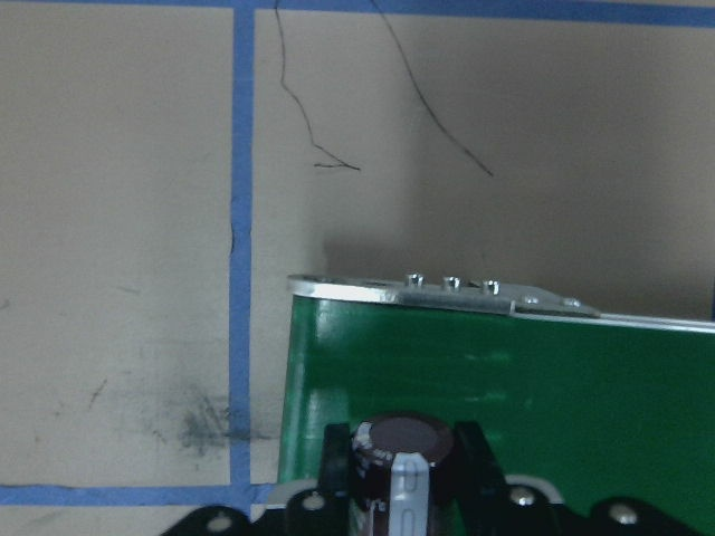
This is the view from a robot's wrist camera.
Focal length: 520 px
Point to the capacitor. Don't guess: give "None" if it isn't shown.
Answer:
x=403, y=467
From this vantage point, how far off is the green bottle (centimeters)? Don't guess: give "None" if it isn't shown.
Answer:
None
